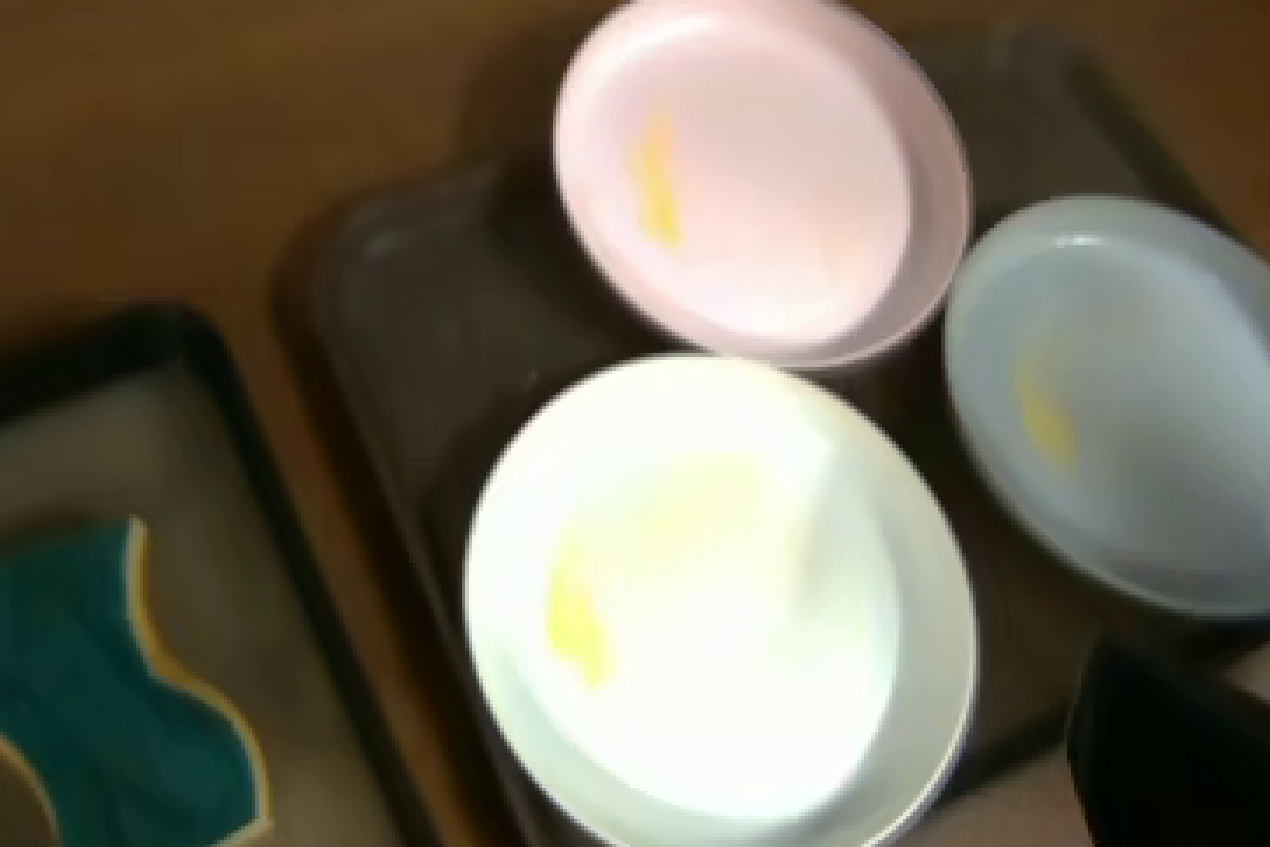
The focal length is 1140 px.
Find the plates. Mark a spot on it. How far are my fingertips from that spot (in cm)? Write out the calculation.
Where the fingertips would meet: pixel (510, 702), depth ≈ 9.5 cm
Plates: pixel (718, 621), depth ≈ 42.3 cm
Ahead = object depth - fingertip depth = 42.3 - 9.5 = 32.8 cm
Right of the fingertips ≈ 7.4 cm
Down from the fingertips ≈ 8.6 cm
Total distance = √(ahead² + right² + down²) = √(32.8² + 7.4² + 8.6²) = 34.7 cm
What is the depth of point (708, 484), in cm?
44.9
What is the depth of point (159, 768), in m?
0.35
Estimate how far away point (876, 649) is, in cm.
42.6
